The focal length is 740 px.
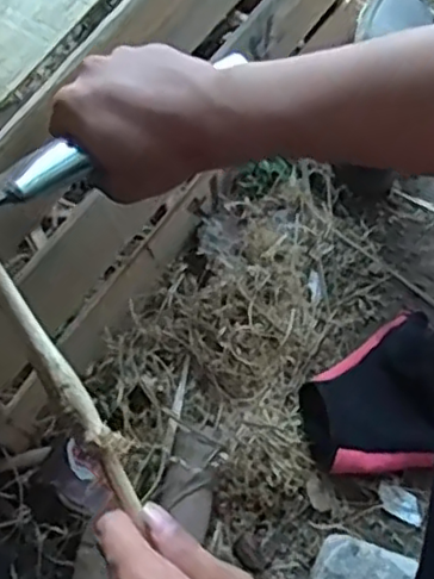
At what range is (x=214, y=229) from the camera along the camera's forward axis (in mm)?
747

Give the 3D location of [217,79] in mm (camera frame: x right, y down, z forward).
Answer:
(0, -115, 401)

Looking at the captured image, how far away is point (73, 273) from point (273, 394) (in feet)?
0.708

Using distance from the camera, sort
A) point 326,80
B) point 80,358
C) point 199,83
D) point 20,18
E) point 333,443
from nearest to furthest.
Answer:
point 326,80 < point 199,83 < point 20,18 < point 333,443 < point 80,358

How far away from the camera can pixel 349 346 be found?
73.7cm

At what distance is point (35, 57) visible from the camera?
19.22 inches

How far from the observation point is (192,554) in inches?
13.85

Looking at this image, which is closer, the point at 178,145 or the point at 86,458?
the point at 178,145

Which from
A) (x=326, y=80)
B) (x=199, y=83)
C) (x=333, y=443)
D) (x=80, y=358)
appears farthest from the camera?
(x=80, y=358)

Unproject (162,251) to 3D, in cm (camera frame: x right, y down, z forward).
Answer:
(-5.5, -3.8, 75.7)

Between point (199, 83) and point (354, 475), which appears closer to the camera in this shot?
point (199, 83)

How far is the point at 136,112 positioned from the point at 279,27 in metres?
0.332

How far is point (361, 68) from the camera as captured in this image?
1.147 ft

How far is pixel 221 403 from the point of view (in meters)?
0.703

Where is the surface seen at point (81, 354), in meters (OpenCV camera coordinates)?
(-0.131, 0.063, 0.735)

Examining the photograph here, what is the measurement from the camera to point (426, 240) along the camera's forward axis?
78.9 cm

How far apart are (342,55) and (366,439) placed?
1.301 ft

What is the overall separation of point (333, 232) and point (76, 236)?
288mm

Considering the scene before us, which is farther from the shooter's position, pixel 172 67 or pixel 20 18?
pixel 20 18

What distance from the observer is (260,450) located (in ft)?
2.218

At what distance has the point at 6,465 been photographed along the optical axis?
708 millimetres

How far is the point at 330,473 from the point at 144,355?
204 millimetres

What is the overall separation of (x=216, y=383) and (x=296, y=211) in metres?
0.204
